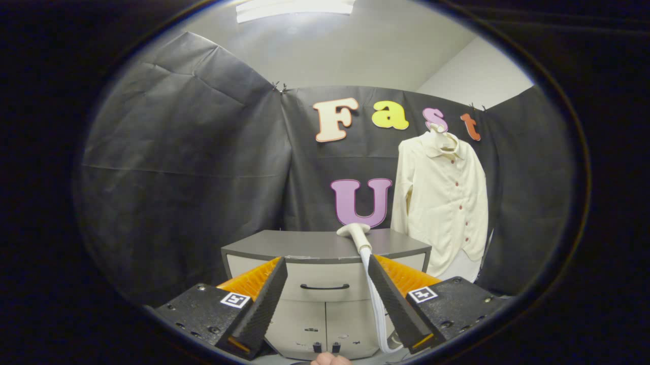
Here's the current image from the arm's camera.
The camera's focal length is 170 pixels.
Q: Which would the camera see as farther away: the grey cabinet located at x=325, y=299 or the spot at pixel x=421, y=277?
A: It would be the grey cabinet located at x=325, y=299.
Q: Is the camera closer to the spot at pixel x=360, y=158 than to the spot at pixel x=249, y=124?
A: No.
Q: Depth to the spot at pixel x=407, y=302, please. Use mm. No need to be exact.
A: Approximately 65 mm.
